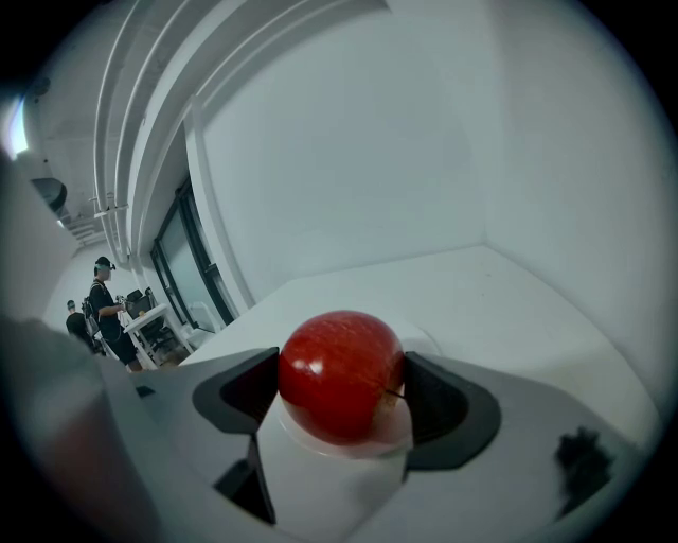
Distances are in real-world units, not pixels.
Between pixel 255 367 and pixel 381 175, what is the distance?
0.421m

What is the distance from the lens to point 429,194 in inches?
12.93

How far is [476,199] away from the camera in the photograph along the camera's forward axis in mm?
292

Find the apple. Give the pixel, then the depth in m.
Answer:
[340,374], 0.071 m

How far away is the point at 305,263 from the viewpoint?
51.3 cm

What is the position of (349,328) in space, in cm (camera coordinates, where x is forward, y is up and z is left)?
(8.6, -3.2, -0.5)

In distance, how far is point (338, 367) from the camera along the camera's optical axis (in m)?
0.073

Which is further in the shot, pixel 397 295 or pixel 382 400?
pixel 397 295

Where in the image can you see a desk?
(145, 318)

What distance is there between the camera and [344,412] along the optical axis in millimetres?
65

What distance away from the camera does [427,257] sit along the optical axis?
359 mm

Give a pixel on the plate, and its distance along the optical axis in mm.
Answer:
(426, 343), 150 mm

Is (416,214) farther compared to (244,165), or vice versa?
(244,165)

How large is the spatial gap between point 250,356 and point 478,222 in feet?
1.557

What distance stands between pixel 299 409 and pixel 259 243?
58.7cm

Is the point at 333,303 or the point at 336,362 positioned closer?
the point at 336,362

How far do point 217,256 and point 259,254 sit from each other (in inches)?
9.49

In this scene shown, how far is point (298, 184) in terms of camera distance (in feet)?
1.393

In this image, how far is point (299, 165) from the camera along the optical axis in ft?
1.325

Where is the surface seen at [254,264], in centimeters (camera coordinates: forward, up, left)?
(60.2, 2.3, 34.9)
